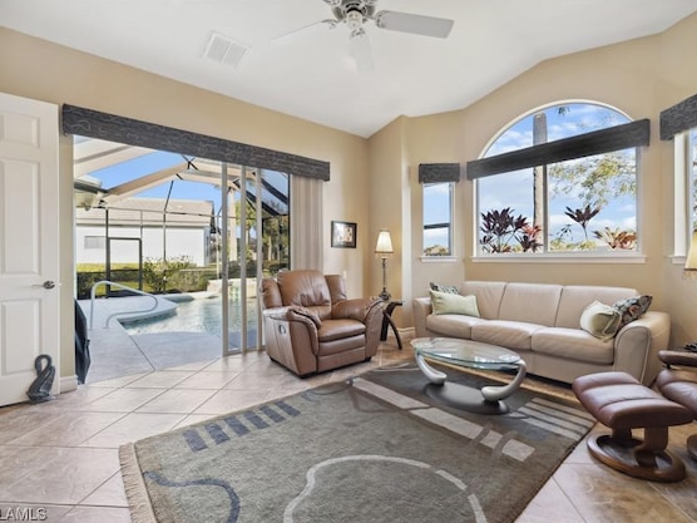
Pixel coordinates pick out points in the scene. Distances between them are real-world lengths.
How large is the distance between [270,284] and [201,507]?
242 centimetres

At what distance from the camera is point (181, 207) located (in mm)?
8600

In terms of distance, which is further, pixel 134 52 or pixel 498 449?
pixel 134 52

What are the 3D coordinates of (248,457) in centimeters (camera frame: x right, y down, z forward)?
(-57, 113, 193)

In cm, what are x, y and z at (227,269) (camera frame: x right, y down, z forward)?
(-146, 9, 410)

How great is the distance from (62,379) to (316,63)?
3806mm

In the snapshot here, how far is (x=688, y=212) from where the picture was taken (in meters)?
2.97

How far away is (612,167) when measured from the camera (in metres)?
3.54

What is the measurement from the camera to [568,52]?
12.1 ft

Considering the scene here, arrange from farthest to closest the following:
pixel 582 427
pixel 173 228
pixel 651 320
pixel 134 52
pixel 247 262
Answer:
pixel 173 228
pixel 247 262
pixel 134 52
pixel 651 320
pixel 582 427

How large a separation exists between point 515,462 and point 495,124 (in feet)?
13.3

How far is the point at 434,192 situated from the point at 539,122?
1.58 m

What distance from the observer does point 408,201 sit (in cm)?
481

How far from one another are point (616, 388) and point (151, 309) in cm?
726

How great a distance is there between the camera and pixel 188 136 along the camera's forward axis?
3.59m

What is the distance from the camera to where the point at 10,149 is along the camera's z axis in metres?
2.68

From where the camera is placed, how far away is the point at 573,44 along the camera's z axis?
3529mm

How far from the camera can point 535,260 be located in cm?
400

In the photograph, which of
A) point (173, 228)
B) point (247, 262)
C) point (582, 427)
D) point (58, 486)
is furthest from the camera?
point (173, 228)

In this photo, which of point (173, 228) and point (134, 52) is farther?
point (173, 228)

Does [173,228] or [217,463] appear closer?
[217,463]

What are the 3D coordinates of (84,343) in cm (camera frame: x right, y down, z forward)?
(-241, 75, 314)

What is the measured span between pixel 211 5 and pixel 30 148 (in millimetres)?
1838
